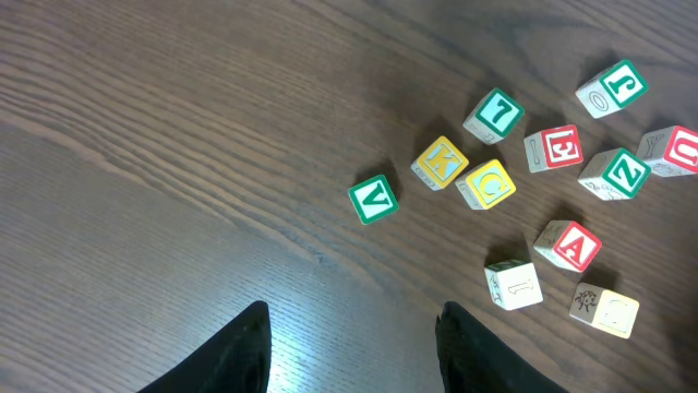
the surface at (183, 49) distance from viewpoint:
30.6cm
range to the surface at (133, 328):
29.3cm
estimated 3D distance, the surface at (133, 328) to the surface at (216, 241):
9.9cm
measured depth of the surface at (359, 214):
26.9cm
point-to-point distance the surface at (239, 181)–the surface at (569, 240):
26.8cm
